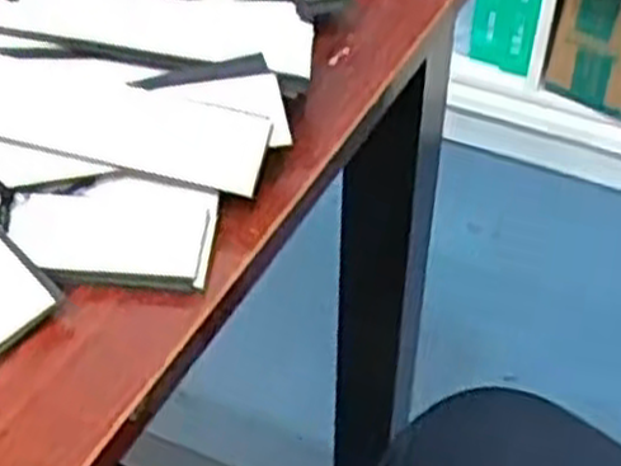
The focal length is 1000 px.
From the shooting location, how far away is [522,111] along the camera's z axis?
182.2cm

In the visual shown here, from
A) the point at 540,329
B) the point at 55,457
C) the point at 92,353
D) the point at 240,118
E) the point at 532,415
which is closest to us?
the point at 55,457

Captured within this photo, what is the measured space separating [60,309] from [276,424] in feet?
3.065

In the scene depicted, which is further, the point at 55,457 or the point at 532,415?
the point at 532,415

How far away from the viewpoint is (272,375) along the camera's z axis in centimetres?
120.9

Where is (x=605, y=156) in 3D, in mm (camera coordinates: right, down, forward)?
(535, -138, 1793)

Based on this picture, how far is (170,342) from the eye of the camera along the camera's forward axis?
1.062 feet

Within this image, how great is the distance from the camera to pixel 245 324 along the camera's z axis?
46.84 inches

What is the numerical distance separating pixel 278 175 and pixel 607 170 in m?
1.501

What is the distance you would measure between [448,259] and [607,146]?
0.352 metres

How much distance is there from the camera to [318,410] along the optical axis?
4.001 feet

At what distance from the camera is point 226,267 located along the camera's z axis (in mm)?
351

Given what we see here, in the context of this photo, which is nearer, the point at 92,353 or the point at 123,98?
the point at 92,353

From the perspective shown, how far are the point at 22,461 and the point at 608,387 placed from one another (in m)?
1.677

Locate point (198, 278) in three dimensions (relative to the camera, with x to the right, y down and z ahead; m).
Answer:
(-0.038, 0.015, 0.339)

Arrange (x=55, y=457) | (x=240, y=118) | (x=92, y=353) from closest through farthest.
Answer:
(x=55, y=457)
(x=92, y=353)
(x=240, y=118)

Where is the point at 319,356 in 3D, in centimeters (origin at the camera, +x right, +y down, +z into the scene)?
(1.1, 14.7, 118.8)

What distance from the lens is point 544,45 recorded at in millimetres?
1655

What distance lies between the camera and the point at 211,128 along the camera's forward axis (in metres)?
0.370

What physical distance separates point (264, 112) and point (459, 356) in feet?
4.809

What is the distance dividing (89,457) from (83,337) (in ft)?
0.159

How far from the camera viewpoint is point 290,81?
1.288 ft

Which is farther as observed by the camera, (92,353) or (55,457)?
(92,353)
